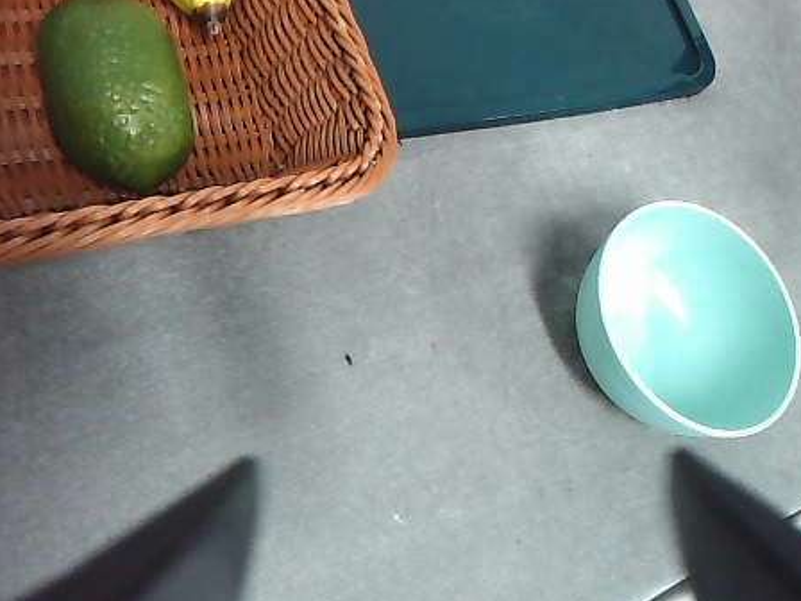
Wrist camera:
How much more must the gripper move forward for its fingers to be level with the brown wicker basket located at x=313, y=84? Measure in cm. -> 26.3
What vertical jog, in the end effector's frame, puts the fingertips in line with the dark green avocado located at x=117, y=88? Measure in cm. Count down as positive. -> -3.2
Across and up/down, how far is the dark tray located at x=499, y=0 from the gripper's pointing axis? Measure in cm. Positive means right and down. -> [+1.8, -5.7]
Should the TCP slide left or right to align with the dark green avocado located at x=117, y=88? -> left
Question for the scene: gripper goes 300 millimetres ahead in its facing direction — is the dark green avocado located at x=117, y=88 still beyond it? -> no
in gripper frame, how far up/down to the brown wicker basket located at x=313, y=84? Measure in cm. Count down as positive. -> -2.6
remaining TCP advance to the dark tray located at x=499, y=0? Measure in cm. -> 40.7
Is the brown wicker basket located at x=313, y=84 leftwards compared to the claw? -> yes
